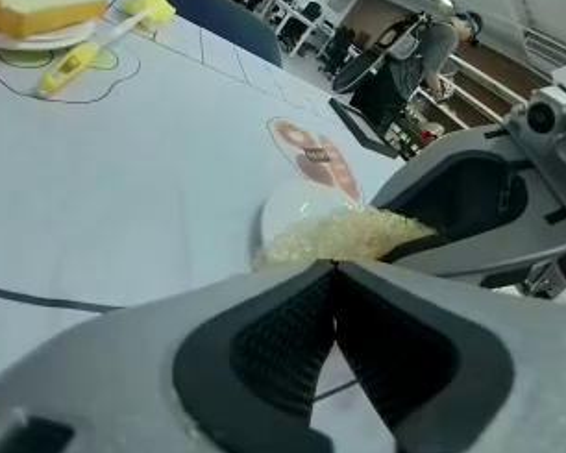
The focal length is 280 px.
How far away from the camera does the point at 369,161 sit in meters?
0.426

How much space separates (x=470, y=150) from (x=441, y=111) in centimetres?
445.5

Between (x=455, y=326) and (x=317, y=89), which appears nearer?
(x=455, y=326)

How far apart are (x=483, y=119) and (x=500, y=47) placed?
1338 millimetres

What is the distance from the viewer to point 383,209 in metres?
0.152

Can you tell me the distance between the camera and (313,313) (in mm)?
106

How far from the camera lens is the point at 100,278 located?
12.3cm

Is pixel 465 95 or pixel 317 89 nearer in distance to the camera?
pixel 317 89

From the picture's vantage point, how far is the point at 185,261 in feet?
0.507

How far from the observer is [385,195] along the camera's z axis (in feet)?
0.515

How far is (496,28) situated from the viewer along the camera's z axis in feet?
8.931

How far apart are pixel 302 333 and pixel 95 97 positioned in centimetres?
20.5

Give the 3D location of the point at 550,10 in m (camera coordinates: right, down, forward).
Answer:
(3.179, -2.296, 1.672)

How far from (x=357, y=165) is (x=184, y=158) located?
10.39 inches

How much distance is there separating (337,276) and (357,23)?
192.79 inches

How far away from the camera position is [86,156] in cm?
15.0

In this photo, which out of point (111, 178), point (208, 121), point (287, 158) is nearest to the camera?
point (111, 178)

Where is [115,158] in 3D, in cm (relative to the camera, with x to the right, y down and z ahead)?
(-10.5, -3.6, 16.3)

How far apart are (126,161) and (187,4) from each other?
0.420 m

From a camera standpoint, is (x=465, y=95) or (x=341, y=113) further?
(x=465, y=95)

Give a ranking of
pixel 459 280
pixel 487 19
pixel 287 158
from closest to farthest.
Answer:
pixel 459 280 < pixel 287 158 < pixel 487 19

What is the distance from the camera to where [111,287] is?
0.407 ft

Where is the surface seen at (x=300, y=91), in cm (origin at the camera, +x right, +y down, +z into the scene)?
(2.7, -24.6, 47.3)
